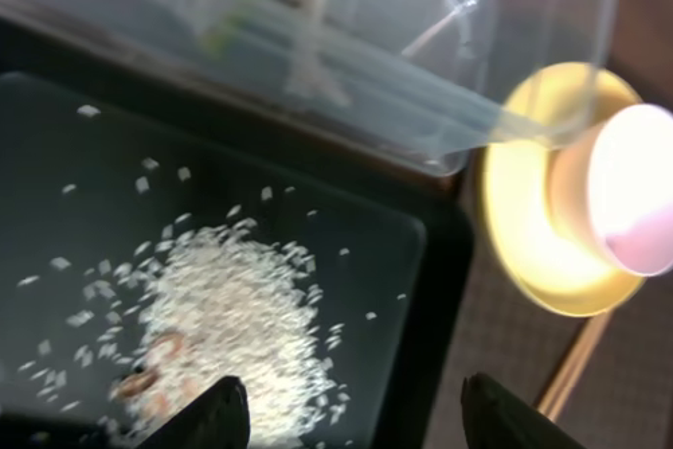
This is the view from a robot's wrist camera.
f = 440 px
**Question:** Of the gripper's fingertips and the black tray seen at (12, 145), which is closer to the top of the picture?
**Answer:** The black tray seen at (12, 145).

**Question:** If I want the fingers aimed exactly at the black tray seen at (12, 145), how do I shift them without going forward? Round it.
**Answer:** Left 16 cm, up 2 cm.

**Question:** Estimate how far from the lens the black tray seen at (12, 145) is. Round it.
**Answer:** 20 cm.

